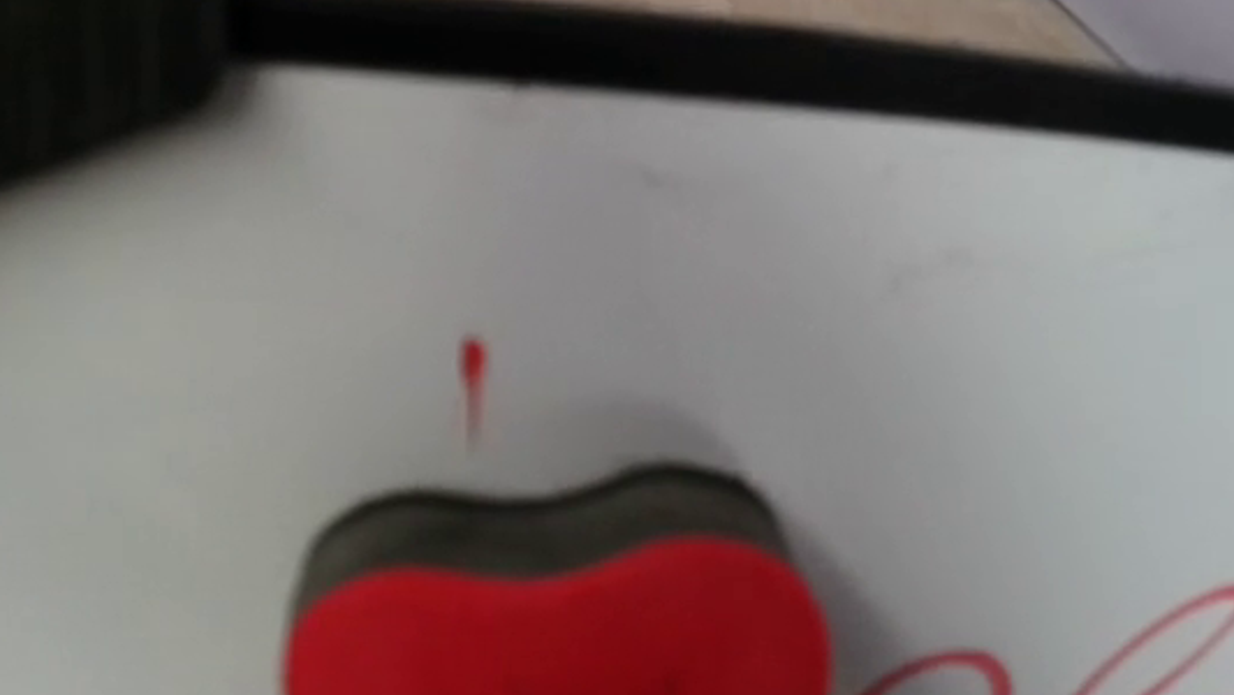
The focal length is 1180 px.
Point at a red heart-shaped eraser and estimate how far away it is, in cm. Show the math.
Location: (556, 672)
Edge pixels: (288, 644), (829, 644)
Size in the image = 829 - 288 = 541 px
Actual size ~ 3.6 cm
Depth = focal length * actual size / size in the image = 1180 * 3.6 / 541 = 7.9 cm
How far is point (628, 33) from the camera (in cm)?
8.0
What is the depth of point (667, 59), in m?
0.08
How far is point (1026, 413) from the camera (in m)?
0.10
